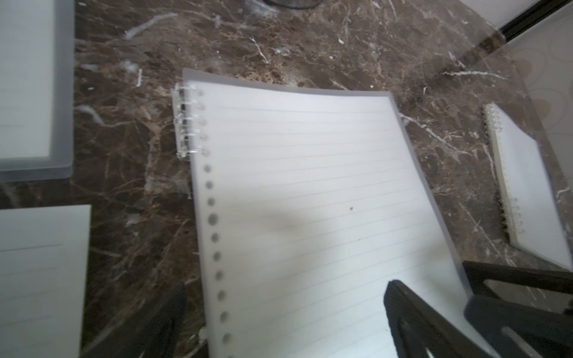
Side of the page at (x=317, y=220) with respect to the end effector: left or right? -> Right, no doubt.
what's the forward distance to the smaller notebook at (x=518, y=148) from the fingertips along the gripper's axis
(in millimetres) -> Roughly 245mm.
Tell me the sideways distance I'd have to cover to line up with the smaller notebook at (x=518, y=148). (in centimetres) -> Maybe 37.6cm right.
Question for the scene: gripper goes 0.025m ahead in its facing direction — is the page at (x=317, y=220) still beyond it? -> yes
